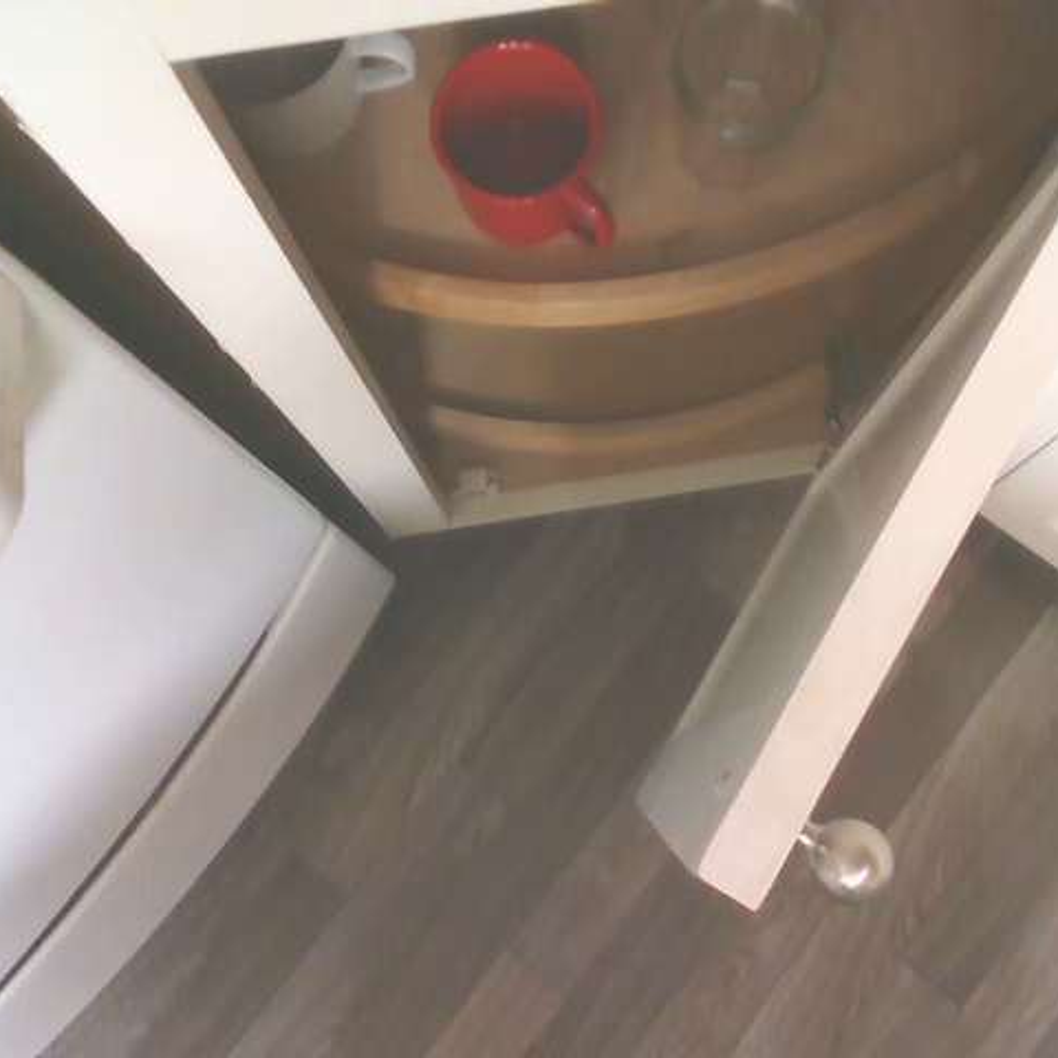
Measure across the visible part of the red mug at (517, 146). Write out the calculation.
Actual span ≈ 8.6 cm
Endpoints: (439, 156), (601, 137)
Apparent span = √((601 - 439)² + (156 - 137)²) = 163 px
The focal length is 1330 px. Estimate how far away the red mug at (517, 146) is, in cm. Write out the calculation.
Distance = focal length · actual span / apparent span = 1330 · 8.6 / 163 = 70.2 cm
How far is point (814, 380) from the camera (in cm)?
106.1
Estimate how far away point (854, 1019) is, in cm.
112.7
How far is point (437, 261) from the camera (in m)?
0.770
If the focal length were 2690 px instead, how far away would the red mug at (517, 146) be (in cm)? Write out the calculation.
Distance = focal length · actual span / apparent span = 2690 · 8.6 / 163 = 141.9 cm
